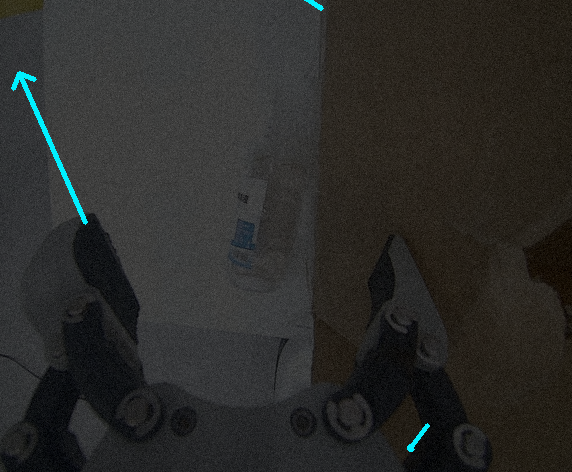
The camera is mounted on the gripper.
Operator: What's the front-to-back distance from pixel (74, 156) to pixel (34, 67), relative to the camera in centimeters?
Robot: 53.4 centimeters
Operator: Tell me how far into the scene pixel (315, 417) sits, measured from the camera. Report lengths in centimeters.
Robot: 6.0 centimeters
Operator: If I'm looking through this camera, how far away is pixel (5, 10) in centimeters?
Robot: 82.1 centimeters
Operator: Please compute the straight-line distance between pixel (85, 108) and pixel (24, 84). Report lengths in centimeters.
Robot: 100.9 centimeters
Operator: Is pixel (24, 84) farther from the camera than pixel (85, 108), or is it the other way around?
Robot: pixel (24, 84)
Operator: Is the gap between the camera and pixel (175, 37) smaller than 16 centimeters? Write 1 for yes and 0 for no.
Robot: 0
